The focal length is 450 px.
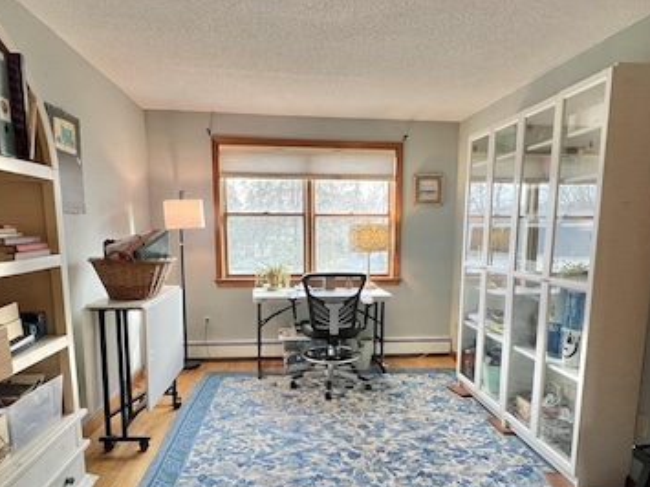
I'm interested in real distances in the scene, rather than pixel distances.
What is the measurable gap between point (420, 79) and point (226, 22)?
1.38 metres

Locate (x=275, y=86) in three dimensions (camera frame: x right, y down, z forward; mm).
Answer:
(-338, -1068, 3402)

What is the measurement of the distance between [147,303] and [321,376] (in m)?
1.67

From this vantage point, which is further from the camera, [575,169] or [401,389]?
[401,389]

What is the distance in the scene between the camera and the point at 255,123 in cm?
422

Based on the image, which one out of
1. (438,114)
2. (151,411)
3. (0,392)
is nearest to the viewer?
(0,392)

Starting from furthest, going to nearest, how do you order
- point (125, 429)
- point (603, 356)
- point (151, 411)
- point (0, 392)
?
point (151, 411) > point (125, 429) > point (603, 356) > point (0, 392)

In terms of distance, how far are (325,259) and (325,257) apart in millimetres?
18

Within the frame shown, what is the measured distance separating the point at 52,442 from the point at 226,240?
2.80m

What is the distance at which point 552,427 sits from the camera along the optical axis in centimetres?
232

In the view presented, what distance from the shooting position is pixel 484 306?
307cm

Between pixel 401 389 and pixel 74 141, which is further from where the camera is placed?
pixel 401 389

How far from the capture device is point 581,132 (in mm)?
2328

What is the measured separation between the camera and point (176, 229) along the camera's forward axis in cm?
414

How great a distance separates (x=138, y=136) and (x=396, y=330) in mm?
2880

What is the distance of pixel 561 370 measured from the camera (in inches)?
88.1

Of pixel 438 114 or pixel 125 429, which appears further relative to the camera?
pixel 438 114

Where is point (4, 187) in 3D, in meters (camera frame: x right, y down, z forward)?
(-1.18, -0.19, 1.76)

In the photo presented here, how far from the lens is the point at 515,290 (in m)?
2.69

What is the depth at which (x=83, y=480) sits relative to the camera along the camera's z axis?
70.6 inches

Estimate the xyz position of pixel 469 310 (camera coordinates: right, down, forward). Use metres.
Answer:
(1.18, 0.57, 3.56)

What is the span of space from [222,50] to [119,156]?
51.5 inches

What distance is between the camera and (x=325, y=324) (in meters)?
3.35
